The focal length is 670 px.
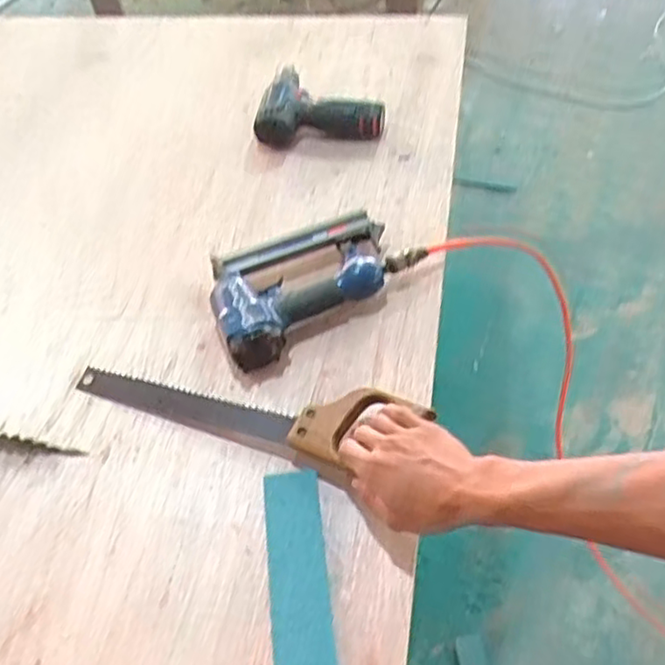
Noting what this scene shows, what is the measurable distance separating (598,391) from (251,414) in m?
1.164

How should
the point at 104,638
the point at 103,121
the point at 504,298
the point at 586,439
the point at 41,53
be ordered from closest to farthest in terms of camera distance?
the point at 104,638 → the point at 103,121 → the point at 41,53 → the point at 586,439 → the point at 504,298

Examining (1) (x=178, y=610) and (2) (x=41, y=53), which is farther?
(2) (x=41, y=53)

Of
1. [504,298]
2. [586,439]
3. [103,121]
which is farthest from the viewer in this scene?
[504,298]

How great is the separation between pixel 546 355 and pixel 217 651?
1.339 m

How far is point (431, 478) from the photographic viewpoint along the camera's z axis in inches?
20.96

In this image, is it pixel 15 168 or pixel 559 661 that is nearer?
pixel 15 168

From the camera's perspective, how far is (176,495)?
64.4cm

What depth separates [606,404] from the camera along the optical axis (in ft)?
5.188

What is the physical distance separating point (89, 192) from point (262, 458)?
51.7cm

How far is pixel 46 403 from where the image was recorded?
2.357 ft

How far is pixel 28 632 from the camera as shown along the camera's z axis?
571 mm

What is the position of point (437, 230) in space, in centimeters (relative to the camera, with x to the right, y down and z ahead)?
(13.1, -12.6, 82.8)

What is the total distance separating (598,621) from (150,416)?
1015 mm

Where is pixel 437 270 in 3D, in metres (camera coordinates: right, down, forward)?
(0.126, -0.074, 0.798)

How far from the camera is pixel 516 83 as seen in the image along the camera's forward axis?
2338 millimetres

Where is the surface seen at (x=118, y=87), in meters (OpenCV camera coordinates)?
(-0.347, -0.397, 1.086)

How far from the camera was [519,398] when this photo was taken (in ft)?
5.465

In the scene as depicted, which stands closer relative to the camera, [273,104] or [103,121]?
[273,104]

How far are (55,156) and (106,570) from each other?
26.74 inches

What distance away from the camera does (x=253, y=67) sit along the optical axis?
1153mm

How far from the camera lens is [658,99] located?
7.257ft

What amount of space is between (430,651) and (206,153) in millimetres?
977
